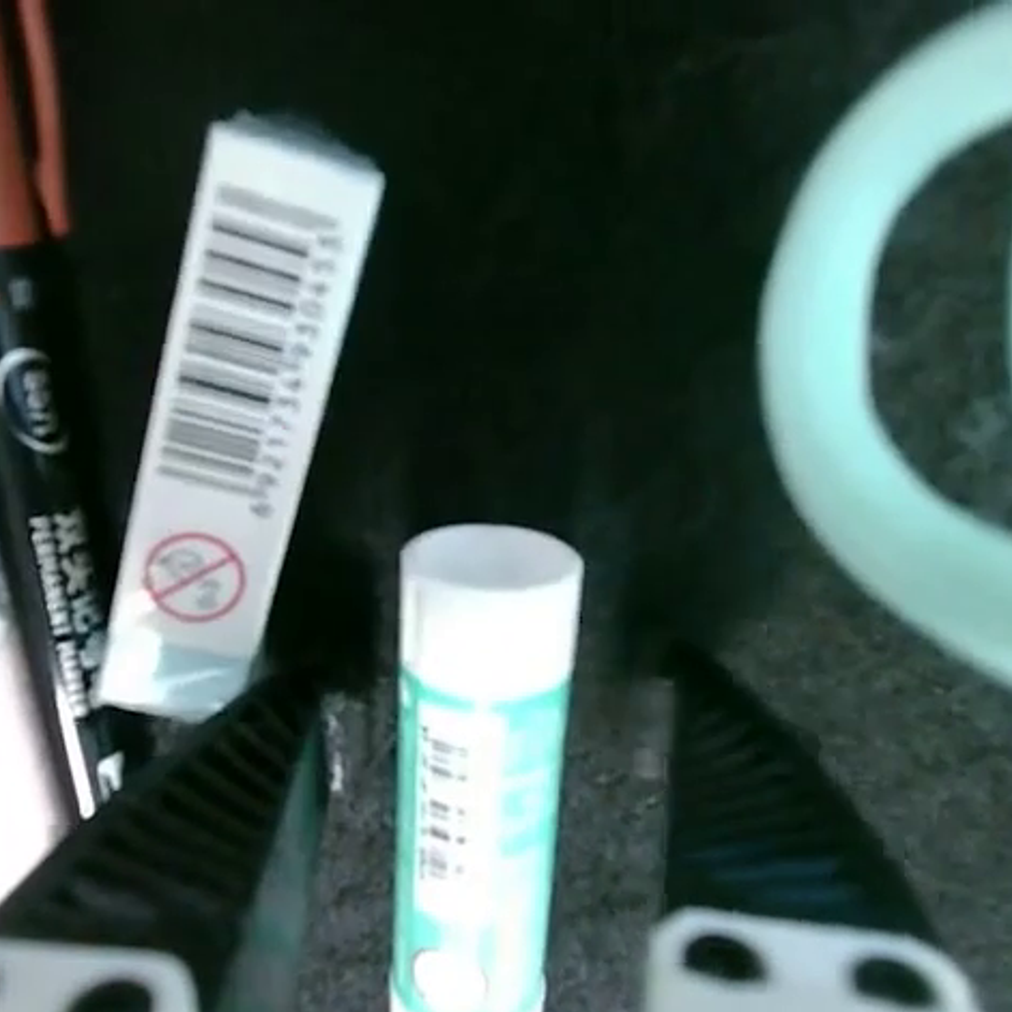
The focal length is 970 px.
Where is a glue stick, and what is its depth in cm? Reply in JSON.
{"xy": [493, 591], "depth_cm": 10.1}
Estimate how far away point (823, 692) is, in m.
0.135
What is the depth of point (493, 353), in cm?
11.7
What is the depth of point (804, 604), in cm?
13.0
